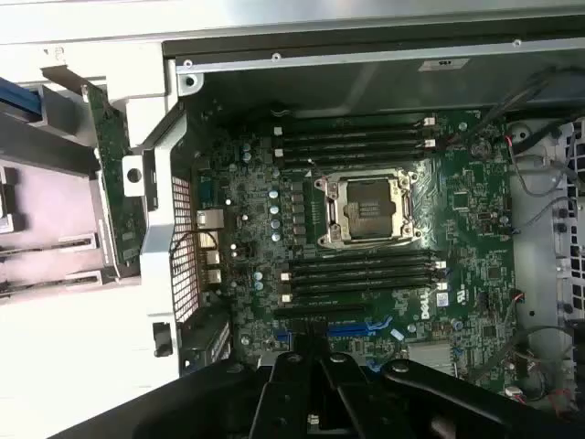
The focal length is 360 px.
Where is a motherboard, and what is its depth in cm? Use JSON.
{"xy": [366, 228], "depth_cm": 35.1}
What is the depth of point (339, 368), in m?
0.104
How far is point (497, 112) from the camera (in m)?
0.280
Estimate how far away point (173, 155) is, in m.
0.224
